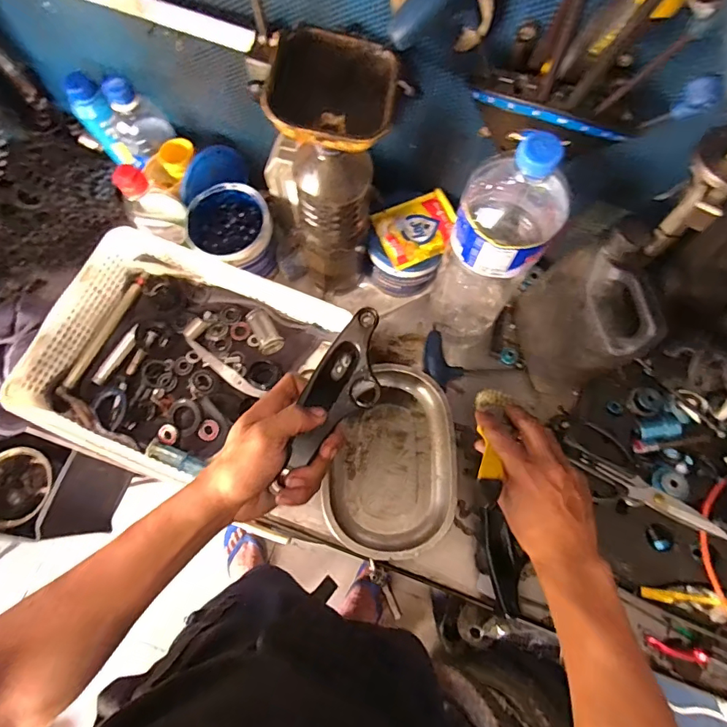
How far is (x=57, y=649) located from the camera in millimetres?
333

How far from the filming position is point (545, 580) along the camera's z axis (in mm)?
407

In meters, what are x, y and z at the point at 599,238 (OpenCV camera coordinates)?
(0.235, -0.124, 0.467)

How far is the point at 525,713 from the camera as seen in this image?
2.953 feet

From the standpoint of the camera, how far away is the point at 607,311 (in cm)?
46.8

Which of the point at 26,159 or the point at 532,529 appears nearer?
the point at 532,529

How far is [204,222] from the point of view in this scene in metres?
0.597

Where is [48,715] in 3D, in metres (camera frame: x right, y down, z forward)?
(-0.227, 0.254, 0.338)

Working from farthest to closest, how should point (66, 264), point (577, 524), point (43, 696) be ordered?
point (66, 264), point (577, 524), point (43, 696)

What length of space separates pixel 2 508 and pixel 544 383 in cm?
73.1

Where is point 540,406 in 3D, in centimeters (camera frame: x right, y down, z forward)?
(22.9, 5.6, 60.4)

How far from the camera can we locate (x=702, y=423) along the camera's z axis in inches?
21.51

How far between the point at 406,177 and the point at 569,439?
356mm

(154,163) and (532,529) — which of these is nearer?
(532,529)

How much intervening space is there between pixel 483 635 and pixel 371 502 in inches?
25.87

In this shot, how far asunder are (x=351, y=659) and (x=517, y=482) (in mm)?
283

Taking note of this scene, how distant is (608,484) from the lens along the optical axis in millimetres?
500

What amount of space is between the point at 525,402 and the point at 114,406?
514 millimetres

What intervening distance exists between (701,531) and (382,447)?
0.345 metres

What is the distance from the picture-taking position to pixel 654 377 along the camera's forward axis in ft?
1.768

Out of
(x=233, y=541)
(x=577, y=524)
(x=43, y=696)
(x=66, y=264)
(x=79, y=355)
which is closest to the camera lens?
(x=43, y=696)

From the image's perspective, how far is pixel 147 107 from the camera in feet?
1.903

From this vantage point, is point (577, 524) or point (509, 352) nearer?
point (577, 524)
